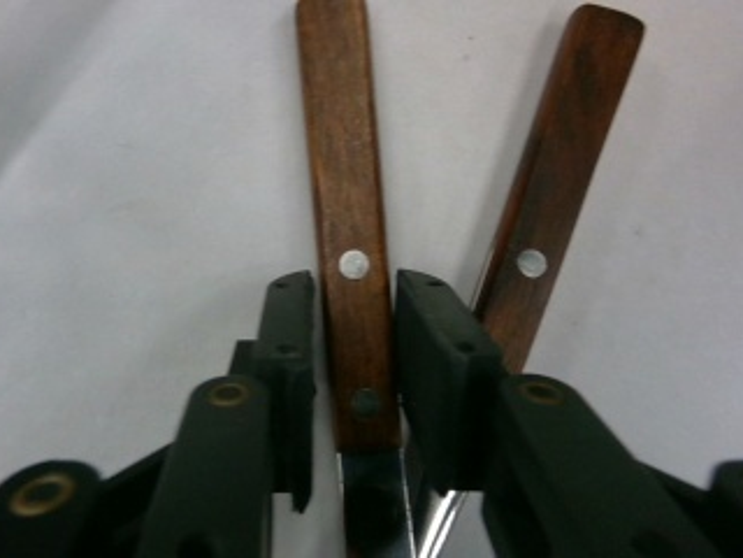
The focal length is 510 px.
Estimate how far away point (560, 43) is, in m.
0.114
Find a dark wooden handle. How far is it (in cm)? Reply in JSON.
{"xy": [602, 36], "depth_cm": 11.1}
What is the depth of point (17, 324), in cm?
11.0
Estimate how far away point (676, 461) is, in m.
0.110
